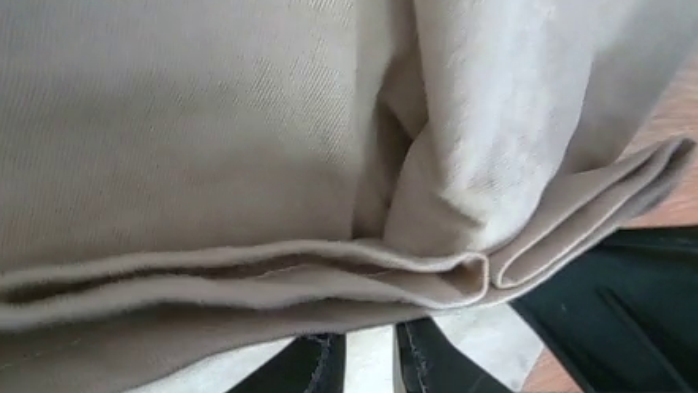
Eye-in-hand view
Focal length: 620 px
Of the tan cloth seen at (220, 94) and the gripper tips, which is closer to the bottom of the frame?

The gripper tips

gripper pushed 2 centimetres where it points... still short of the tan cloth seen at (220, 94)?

No

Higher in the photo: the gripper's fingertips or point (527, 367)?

The gripper's fingertips

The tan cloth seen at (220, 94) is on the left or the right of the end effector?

Left

